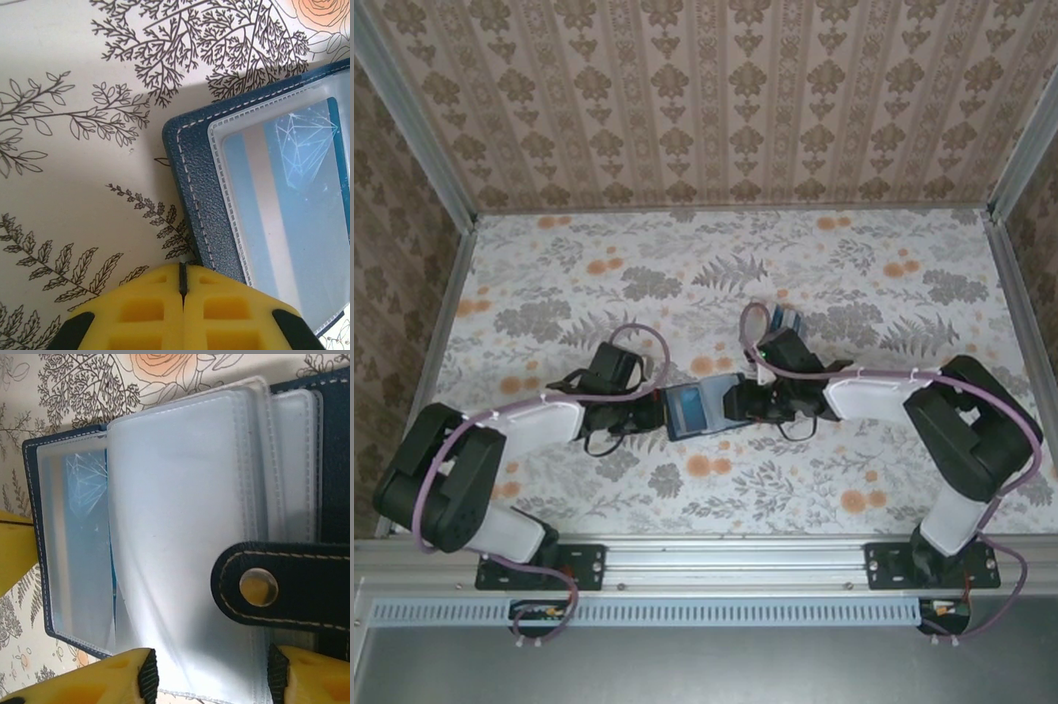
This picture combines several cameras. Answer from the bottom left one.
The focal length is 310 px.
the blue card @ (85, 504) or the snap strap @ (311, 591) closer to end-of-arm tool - The snap strap.
